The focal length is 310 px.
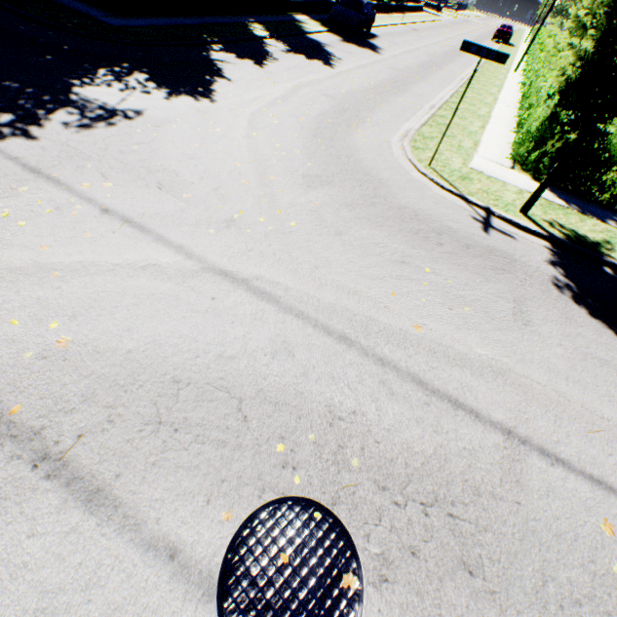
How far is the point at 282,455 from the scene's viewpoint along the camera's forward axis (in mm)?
3028

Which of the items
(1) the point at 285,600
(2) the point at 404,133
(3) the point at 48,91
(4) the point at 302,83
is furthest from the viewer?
(4) the point at 302,83

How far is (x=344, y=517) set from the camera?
2.81 m

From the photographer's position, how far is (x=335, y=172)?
7.16m

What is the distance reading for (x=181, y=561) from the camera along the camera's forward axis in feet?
7.88

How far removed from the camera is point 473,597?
2626 mm

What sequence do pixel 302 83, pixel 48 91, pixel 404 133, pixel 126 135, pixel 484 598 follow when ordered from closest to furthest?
pixel 484 598 → pixel 126 135 → pixel 48 91 → pixel 404 133 → pixel 302 83

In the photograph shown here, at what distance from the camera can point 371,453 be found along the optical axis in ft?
10.6

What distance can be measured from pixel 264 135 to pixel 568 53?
241 inches

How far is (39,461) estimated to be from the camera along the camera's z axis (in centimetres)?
264

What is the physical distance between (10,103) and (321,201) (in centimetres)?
666

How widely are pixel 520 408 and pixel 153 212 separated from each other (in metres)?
5.96

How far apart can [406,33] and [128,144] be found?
30830 millimetres

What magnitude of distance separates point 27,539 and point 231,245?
3.81 m

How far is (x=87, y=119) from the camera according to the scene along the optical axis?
6.56m

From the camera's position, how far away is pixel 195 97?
27.6 ft

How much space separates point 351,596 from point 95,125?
8.69 m

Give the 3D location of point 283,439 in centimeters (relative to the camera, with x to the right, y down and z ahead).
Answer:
(-25, 131, 313)

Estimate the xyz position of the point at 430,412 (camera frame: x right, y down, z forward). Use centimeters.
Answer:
(143, 122, 365)

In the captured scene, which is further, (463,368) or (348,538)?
(463,368)

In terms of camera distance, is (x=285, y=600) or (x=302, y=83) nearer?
(x=285, y=600)

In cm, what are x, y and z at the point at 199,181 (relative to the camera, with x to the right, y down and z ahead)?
(-204, -237, 584)

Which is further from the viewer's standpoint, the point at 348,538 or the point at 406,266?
the point at 406,266
